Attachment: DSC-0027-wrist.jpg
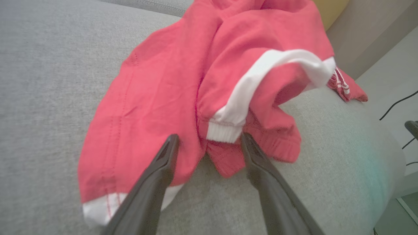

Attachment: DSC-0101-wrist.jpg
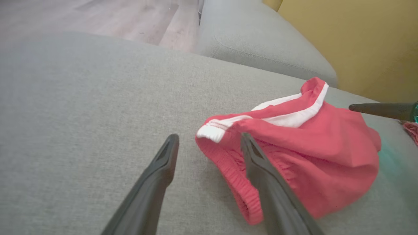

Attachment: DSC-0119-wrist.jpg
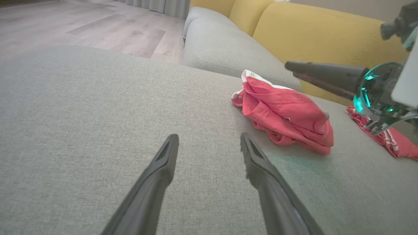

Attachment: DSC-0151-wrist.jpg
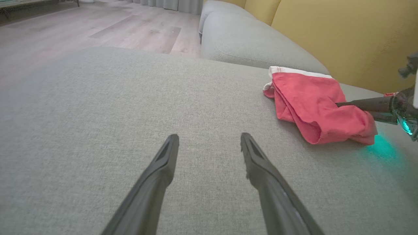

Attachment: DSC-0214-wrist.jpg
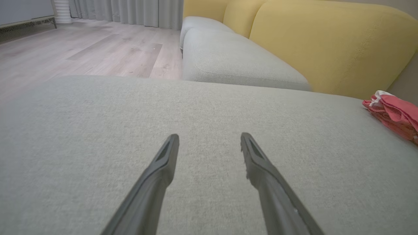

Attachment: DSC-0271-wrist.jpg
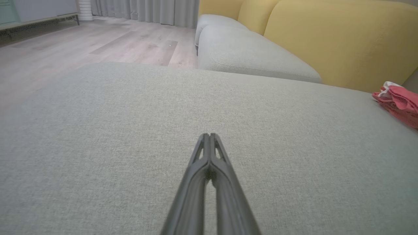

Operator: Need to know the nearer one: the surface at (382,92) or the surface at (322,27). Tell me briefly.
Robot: It's the surface at (382,92).
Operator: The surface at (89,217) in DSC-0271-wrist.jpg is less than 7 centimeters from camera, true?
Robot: No.
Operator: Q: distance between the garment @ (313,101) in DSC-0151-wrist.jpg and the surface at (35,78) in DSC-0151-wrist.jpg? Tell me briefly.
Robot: They're about 45.8 centimeters apart.
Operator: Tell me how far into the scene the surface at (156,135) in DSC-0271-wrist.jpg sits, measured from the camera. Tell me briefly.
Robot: The surface at (156,135) in DSC-0271-wrist.jpg sits about 22.2 centimeters away.
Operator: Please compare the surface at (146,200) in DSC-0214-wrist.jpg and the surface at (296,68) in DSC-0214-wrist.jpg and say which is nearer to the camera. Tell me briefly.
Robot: The surface at (146,200) in DSC-0214-wrist.jpg, by the look of it.
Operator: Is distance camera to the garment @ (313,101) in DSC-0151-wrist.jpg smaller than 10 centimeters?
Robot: No.
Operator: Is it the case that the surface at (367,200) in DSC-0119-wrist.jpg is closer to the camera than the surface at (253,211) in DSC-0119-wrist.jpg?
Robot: No.
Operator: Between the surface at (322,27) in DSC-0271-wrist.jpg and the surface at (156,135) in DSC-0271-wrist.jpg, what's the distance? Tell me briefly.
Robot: Somewhere around 104.4 centimeters.
